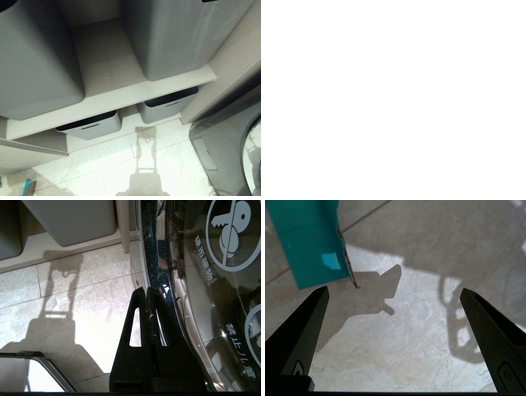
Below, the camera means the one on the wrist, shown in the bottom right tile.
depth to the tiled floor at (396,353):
26.3 cm
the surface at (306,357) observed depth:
8.6 cm
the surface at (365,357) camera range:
25.4 cm
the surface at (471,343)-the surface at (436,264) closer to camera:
The surface at (436,264)
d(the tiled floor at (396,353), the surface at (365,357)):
4.5 cm
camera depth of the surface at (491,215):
23.9 cm
